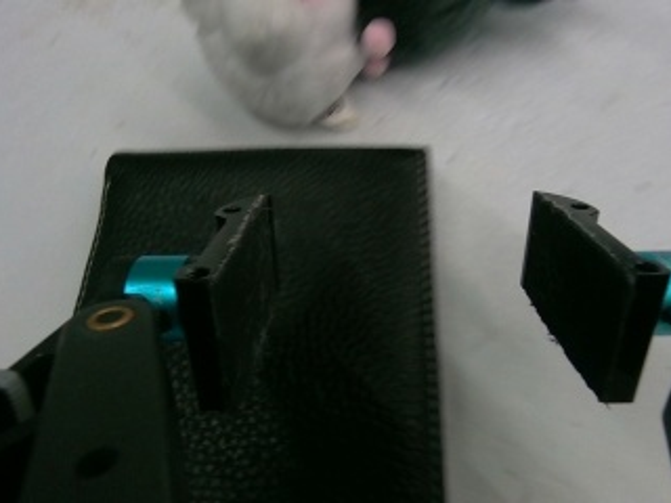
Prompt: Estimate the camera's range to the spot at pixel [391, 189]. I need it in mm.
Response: 143 mm

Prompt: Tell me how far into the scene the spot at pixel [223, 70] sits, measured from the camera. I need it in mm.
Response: 140 mm

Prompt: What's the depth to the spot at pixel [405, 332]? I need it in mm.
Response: 122 mm

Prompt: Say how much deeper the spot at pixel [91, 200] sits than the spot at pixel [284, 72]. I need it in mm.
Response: 29 mm

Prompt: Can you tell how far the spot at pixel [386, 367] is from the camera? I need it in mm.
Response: 119 mm

